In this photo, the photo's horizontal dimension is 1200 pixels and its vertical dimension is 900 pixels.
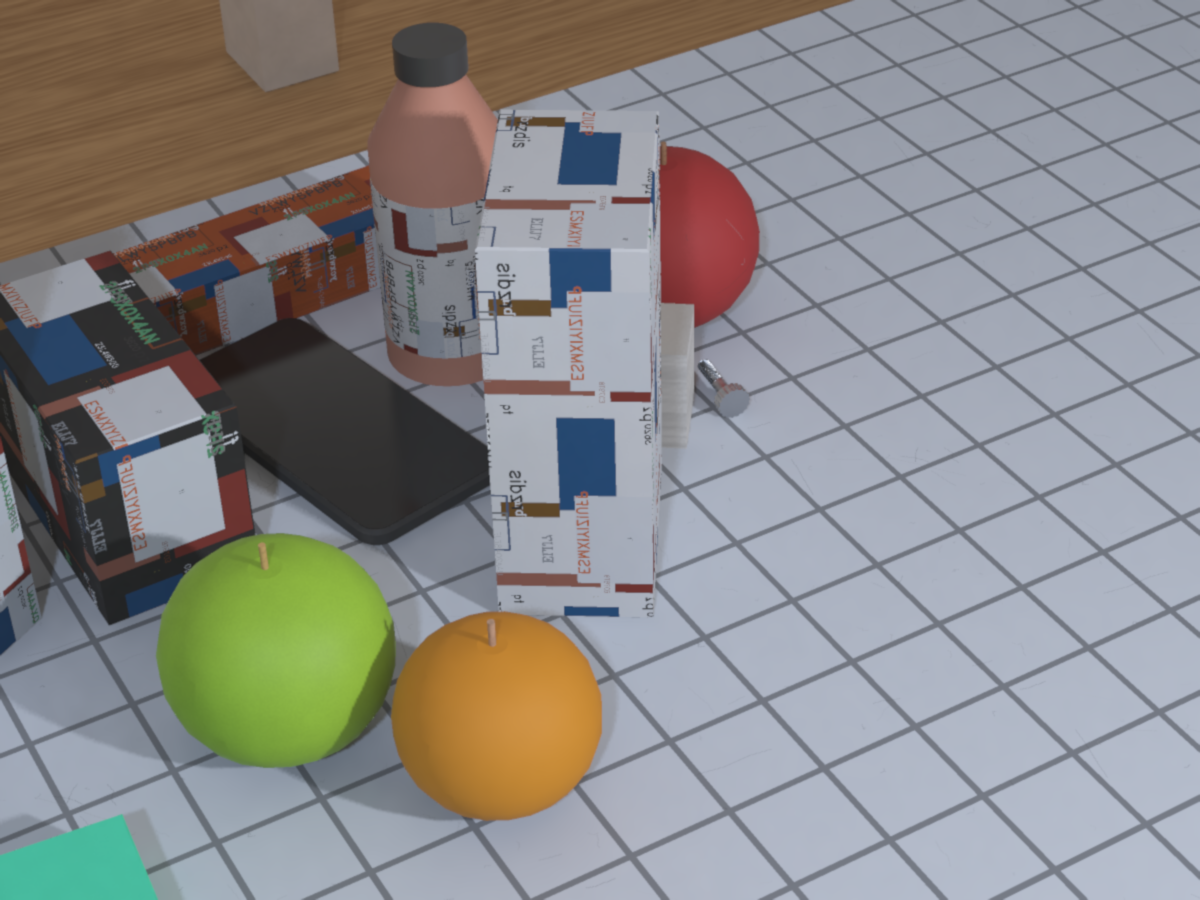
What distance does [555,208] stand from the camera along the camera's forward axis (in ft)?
2.67

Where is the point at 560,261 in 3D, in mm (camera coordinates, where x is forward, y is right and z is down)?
(797, -13, -64)

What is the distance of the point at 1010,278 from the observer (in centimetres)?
107.0

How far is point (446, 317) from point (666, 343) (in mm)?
100

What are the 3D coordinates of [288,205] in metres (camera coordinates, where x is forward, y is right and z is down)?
(1.066, -0.141, -0.110)

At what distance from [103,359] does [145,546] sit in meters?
0.07

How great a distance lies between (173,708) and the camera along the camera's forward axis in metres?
0.81

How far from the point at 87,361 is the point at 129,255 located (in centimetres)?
14.8

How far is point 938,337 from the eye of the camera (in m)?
1.04

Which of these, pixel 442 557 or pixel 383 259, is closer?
pixel 442 557

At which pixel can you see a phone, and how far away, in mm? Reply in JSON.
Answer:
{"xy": [345, 432], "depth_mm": 978}

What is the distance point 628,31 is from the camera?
2847mm

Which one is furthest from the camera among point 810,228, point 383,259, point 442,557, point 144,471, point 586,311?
point 810,228

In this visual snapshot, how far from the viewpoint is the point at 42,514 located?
940mm

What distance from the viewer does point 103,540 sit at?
876 mm

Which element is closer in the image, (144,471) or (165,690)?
(165,690)

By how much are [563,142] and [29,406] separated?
0.742 ft

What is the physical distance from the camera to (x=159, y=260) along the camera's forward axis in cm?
103.3
